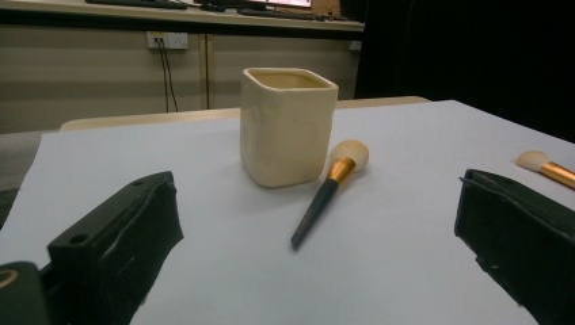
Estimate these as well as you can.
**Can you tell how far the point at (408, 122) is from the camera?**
Its depth is about 54.5 centimeters.

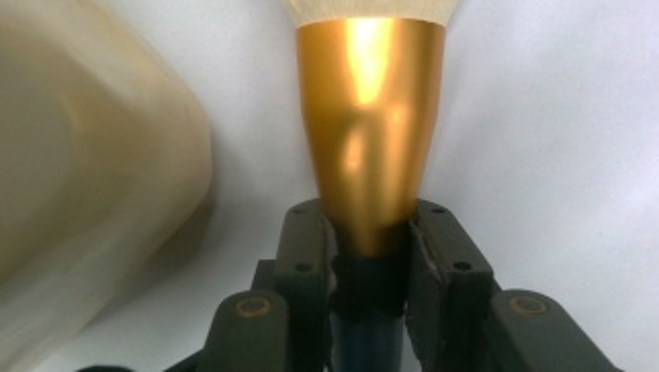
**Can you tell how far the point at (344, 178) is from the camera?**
Its depth is about 8.2 centimeters.

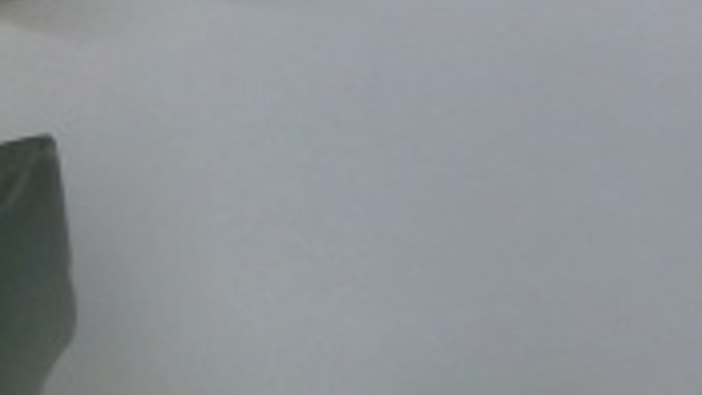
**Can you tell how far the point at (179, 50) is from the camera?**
Its depth is about 34.7 centimeters.

